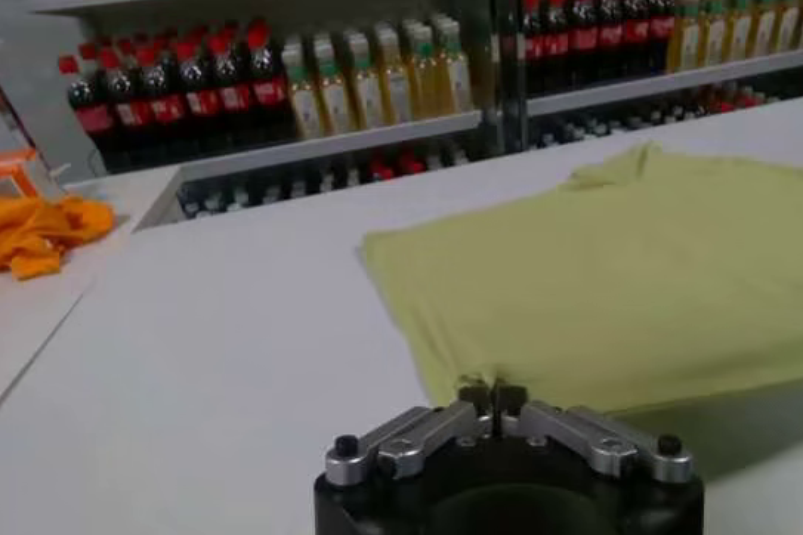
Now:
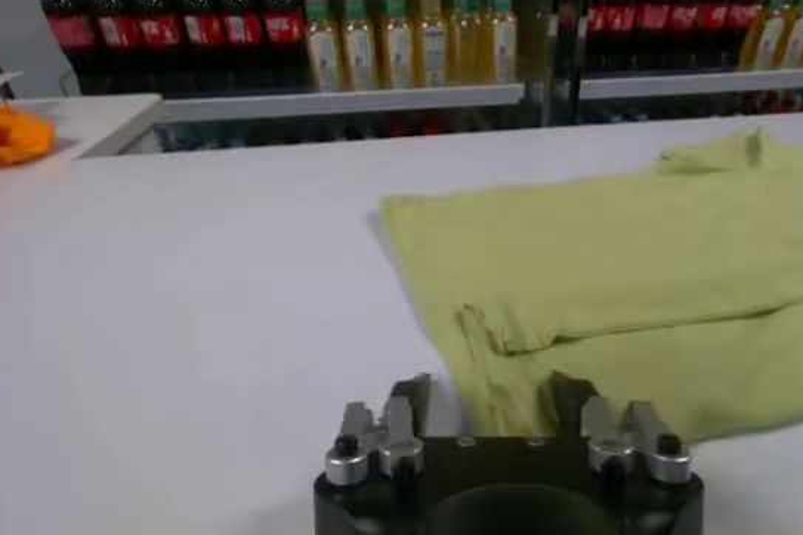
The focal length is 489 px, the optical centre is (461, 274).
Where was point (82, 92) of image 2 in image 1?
[107, 168]
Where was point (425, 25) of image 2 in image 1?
[389, 72]
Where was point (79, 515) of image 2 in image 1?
[217, 441]
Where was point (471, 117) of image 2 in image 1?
[441, 140]
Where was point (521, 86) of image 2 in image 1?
[478, 112]
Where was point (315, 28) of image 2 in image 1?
[296, 88]
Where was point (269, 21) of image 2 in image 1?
[257, 87]
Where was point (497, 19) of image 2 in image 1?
[451, 59]
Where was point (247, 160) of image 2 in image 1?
[260, 218]
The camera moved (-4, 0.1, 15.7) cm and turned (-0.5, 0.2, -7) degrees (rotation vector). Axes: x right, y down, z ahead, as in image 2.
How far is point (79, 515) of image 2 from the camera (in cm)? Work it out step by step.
In image 1: (217, 441)
Lens distortion: small
Without the rotation = (217, 441) rotated by (0.5, -0.2, 7) degrees = (197, 406)
Shift in x = 197 - 79 = 118 px
Pixels from centre = 197 - 461 = -264 px
Depth = (focal length * move right - pixels from centre * move ahead) / shift = (489 * (-4) - (-264) * 15.7) / 118 = (-1956 - (-4144.8)) / 118 = 2188.8 / 118 = 18.5 cm
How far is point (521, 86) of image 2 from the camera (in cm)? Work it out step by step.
In image 1: (478, 112)
Lens distortion: small
Without the rotation = (478, 112) rotated by (0.5, -0.2, 7) degrees = (496, 110)
Shift in x = 496 - 521 = -25 px
Pixels from centre = 496 - 461 = 35 px
Depth = (focal length * move right - pixels from centre * move ahead) / shift = (489 * (-4) - 35 * 15.7) / (-25) = (-1956 - 549.5) / (-25) = -2505.5 / (-25) = 100.2 cm
